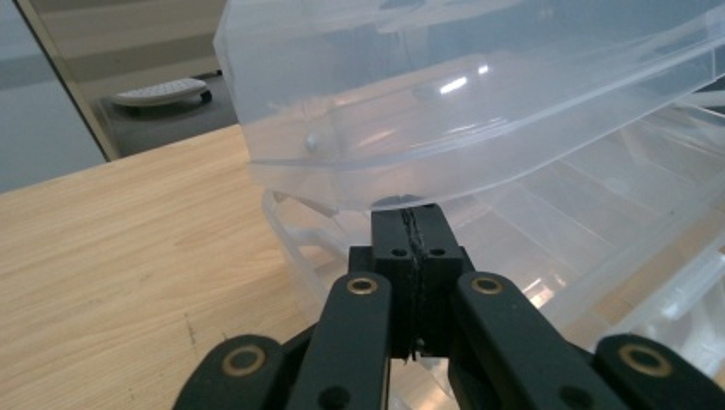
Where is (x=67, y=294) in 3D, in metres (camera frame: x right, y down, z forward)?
(-0.240, 0.073, 0.298)

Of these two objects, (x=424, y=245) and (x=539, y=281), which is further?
(x=539, y=281)

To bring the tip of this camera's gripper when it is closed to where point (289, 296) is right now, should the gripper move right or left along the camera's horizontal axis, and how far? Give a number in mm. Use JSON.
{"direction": "left", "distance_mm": 68}

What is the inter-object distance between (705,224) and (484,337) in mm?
418

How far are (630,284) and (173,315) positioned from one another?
361 mm

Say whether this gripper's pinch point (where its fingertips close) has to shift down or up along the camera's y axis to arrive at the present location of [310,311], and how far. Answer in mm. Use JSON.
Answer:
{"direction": "down", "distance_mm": 73}

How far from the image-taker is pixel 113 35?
1119 millimetres

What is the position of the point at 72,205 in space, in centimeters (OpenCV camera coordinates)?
(-29.9, 0.1, 37.9)

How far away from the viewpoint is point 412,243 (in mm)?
91

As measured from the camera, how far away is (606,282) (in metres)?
0.30

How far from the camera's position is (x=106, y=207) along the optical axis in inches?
14.78

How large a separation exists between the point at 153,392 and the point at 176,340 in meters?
0.04

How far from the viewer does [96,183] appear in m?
0.41

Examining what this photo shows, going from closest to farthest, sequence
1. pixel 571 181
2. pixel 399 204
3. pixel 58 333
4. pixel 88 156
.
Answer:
1. pixel 399 204
2. pixel 58 333
3. pixel 571 181
4. pixel 88 156

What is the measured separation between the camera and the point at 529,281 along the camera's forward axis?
0.30m

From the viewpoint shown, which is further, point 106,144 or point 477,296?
point 106,144

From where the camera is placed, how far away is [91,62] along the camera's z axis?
112.2cm

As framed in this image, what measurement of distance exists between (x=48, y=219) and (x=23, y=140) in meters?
1.05

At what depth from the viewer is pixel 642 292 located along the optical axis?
0.951 feet

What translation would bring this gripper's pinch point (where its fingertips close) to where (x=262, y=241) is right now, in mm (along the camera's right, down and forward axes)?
(-102, 27, 226)

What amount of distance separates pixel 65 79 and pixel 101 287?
3.744 feet

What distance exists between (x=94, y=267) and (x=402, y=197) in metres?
0.31

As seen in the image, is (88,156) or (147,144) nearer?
(88,156)

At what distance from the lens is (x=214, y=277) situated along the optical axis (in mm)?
309

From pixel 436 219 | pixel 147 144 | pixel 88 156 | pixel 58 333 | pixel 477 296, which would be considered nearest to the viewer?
pixel 477 296

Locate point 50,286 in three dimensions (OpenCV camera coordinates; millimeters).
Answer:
(-258, 67, 304)

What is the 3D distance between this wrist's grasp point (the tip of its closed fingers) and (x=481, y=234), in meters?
0.24
